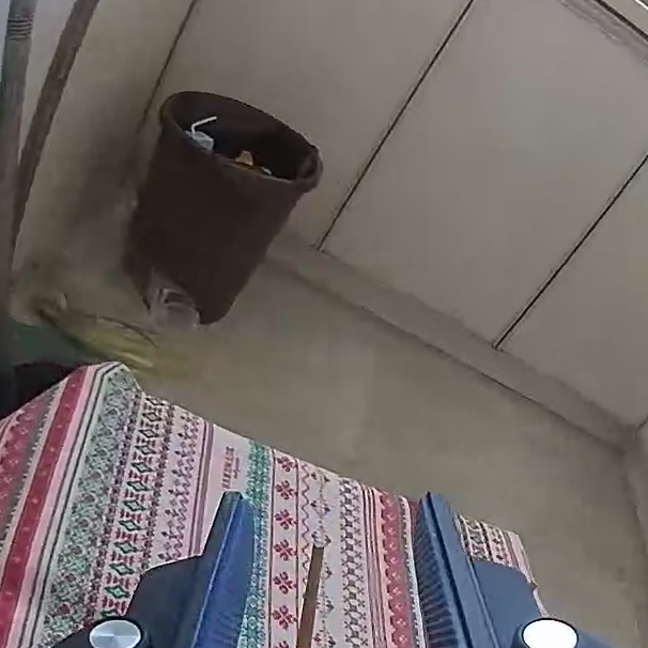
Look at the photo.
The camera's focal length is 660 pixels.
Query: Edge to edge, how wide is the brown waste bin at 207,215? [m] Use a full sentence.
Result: Width-wise, the brown waste bin at 207,215 comes in at 0.212 meters.
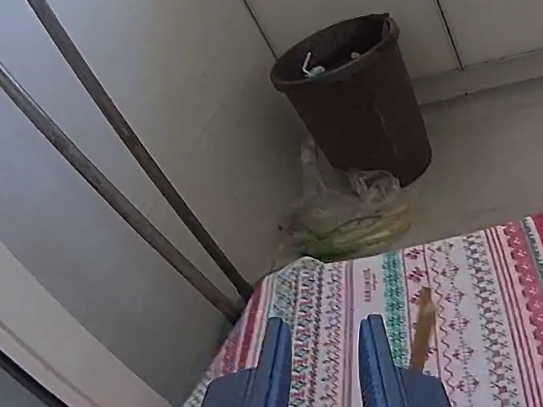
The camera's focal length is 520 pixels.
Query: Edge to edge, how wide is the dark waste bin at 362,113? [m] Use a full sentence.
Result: Width-wise, the dark waste bin at 362,113 comes in at 0.215 meters.
